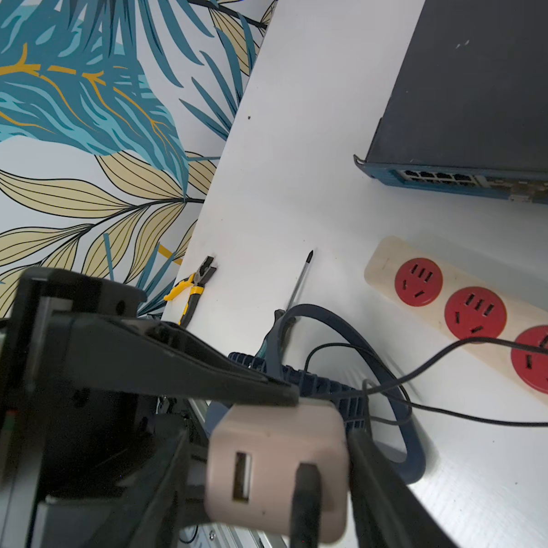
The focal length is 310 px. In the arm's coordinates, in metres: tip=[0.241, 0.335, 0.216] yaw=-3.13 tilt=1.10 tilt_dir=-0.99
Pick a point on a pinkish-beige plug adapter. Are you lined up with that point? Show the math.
Pinkish-beige plug adapter: pixel (262, 440)
Going straight down, the gripper lands at: (471, 423)
Gap right in the image ≈ 0.007 m, after correcting for the viewing angle (in raw pixels, the point is left of the landing spot)
Gap up in the image ≈ 0.002 m
Image right, in the arm's axes = (cos(yaw), sin(yaw)) = (cos(-3.13), sin(-3.13)) = (-1.000, -0.012)
Image up, in the arm's axes = (-sin(yaw), cos(yaw)) = (0.012, -1.000)
Move = gap right · image right + gap up · image up = 0.007 · (-1.000, -0.012) + 0.002 · (0.012, -1.000) = (-0.007, -0.002) m
New position = tip + move = (0.241, 0.335) + (-0.007, -0.002) = (0.234, 0.333) m
Length of the move = √((-0.007)² + (-0.002)²) = 0.007 m
Lined up (within 0.02 m)? 0.007 < 0.02, so yes
